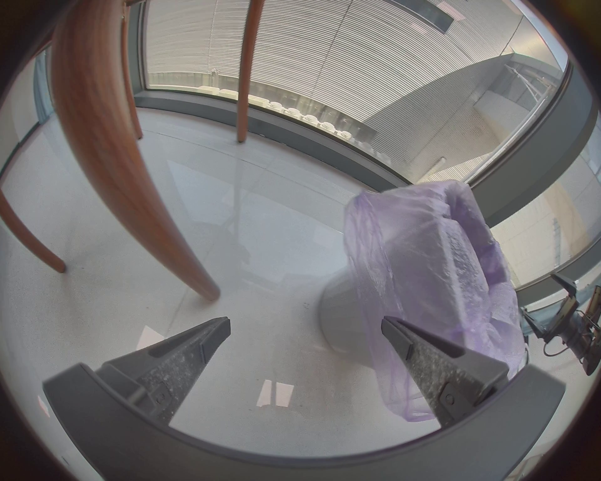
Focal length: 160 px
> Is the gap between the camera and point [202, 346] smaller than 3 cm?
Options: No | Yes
No
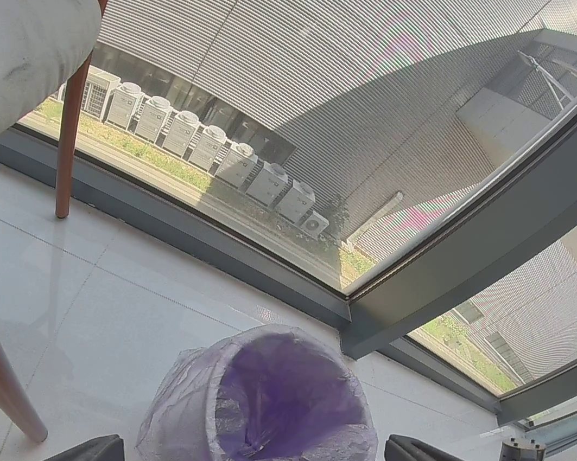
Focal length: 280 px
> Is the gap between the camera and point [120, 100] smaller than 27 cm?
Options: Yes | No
No
